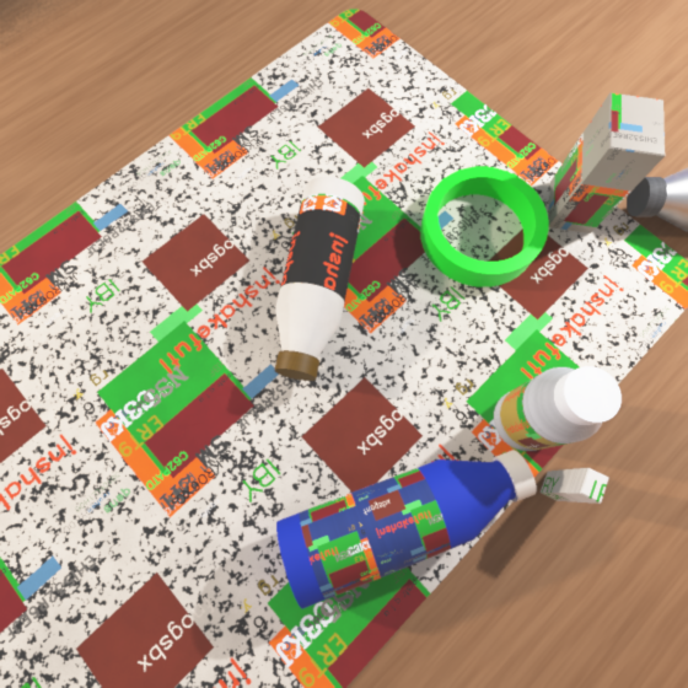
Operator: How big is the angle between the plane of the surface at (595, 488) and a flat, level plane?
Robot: 0°
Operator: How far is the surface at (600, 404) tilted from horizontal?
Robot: 0°
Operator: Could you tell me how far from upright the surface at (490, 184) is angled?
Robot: 0°
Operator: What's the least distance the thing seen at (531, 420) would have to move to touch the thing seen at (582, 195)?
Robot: 14 centimetres
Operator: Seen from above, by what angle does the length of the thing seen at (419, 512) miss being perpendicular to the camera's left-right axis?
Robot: 70°
